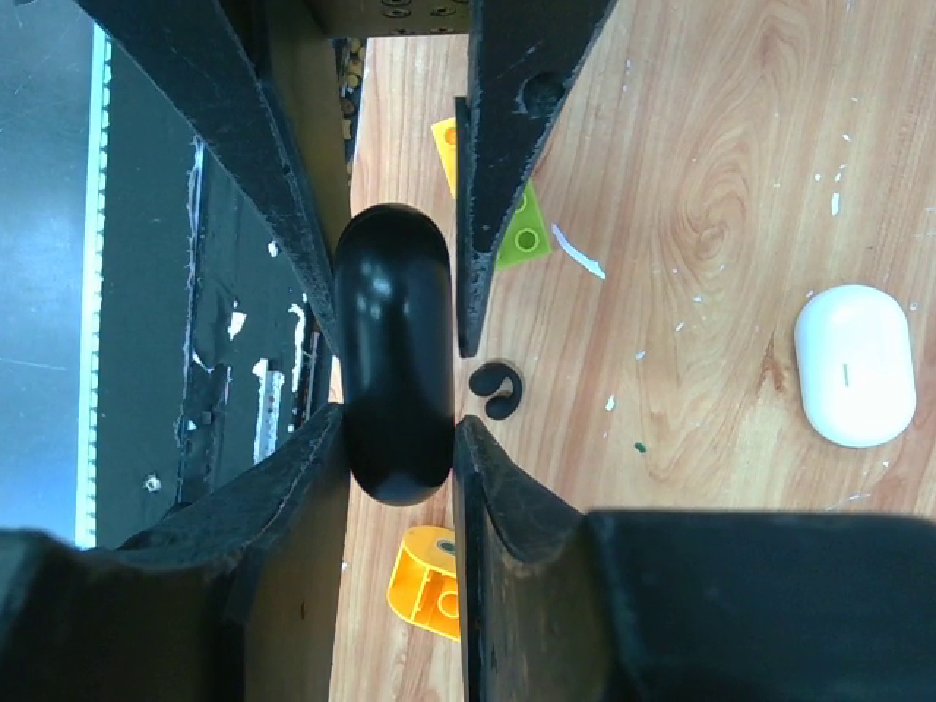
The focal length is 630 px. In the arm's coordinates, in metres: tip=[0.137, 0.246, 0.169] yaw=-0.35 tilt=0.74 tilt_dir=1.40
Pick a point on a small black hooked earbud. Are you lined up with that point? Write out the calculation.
Small black hooked earbud: pixel (486, 380)
Spot straight below the gripper: (401, 423)
Error right in the picture: about 0.008 m
Error up in the picture: about -0.019 m (measured in the arm's xy plane; from this camera angle, the point appears above the landing spot)
Picture right, in the arm's axes = (cos(yaw), sin(yaw)) = (cos(-0.35), sin(-0.35)) = (0.939, -0.343)
Picture up, in the arm's axes = (-sin(yaw), cos(yaw)) = (0.343, 0.939)
Move = error right * picture right + error up * picture up = 0.008 * (0.939, -0.343) + (-0.019) * (0.343, 0.939) = (0.001, -0.021) m
New position = tip + move = (0.137, 0.246) + (0.001, -0.021) = (0.138, 0.225) m
Length of the move = sqrt(0.001^2 + (-0.021)^2) = 0.021 m
Lined up (within 0.02 m)? 0.021 >= 0.02, so no
